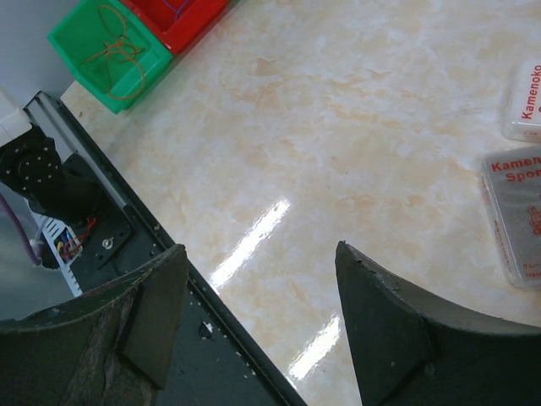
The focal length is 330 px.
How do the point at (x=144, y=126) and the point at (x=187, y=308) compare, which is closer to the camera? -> The point at (x=187, y=308).
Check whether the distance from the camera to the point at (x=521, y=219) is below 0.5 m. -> Yep.
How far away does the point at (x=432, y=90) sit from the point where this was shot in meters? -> 0.348 m.
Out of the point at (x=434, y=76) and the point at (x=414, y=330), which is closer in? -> The point at (x=414, y=330).
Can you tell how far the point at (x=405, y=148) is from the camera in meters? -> 0.339 m.
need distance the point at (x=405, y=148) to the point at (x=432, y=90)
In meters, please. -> 0.072 m.
